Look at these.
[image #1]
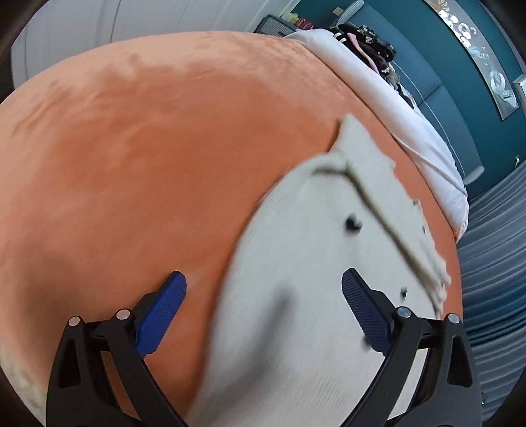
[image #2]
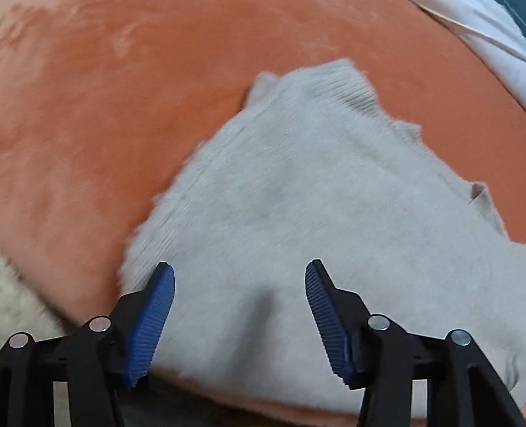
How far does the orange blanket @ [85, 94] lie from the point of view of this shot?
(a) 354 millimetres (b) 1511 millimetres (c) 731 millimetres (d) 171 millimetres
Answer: d
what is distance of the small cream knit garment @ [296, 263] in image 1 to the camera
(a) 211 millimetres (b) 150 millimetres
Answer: b
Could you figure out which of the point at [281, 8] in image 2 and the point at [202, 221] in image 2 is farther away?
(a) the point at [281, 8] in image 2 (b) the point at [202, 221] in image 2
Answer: a
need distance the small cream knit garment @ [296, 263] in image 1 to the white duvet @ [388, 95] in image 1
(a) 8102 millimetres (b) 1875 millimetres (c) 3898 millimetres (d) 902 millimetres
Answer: d
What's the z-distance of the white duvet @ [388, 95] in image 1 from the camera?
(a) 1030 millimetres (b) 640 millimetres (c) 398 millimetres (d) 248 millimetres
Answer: b
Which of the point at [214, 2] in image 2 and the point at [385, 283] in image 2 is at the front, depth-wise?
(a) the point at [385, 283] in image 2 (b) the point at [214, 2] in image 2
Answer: a
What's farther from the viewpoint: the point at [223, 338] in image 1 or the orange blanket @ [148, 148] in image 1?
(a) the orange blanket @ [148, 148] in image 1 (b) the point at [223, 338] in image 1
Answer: a
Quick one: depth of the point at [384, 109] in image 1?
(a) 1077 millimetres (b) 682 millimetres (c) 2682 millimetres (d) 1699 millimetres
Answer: b
